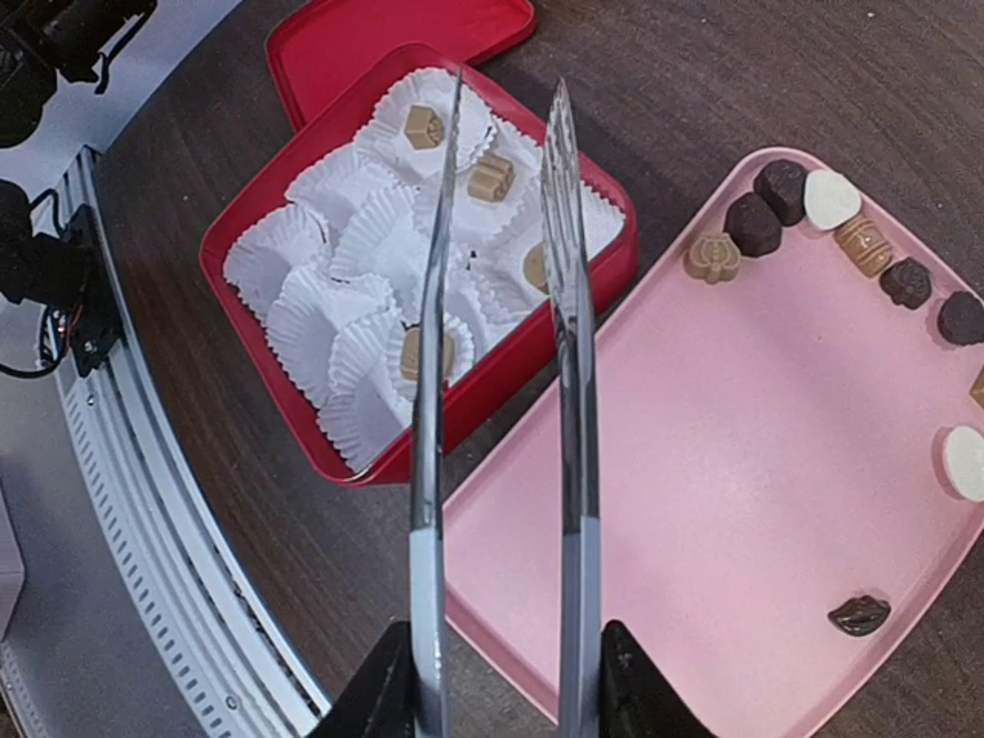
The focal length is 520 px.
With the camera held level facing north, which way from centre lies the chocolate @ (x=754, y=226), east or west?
east

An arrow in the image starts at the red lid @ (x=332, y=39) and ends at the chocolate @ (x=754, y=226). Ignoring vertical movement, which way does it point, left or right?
right

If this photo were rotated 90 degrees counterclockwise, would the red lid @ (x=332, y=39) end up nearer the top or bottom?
bottom

